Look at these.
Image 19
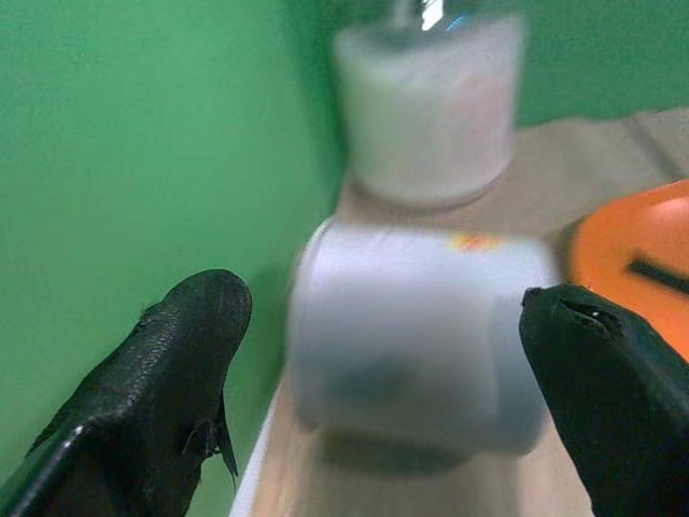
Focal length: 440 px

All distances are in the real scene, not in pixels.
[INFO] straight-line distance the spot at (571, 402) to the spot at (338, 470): 14 cm.
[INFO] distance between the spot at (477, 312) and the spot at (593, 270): 15 cm.
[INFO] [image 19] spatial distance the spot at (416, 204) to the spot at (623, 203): 13 cm.
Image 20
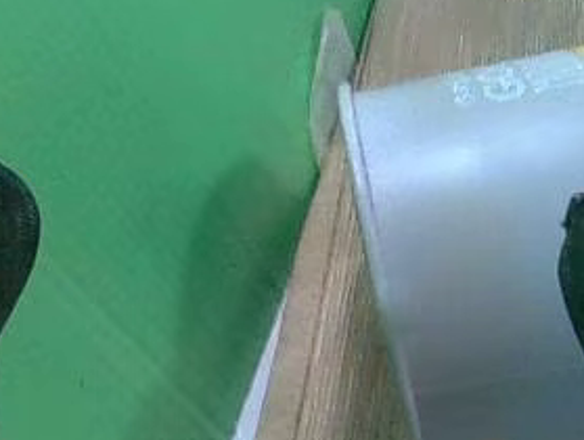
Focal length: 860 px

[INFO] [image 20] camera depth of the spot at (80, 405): 18 cm.
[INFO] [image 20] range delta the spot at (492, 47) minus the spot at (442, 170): 12 cm.
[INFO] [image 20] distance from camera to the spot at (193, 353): 22 cm.
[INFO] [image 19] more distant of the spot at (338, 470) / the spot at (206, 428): The spot at (338, 470).
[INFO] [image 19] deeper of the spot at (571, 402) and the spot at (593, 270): The spot at (593, 270).
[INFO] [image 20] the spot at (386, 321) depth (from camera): 16 cm.
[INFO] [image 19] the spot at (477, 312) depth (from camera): 13 cm.
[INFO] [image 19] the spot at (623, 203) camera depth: 27 cm.
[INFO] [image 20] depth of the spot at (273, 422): 24 cm.
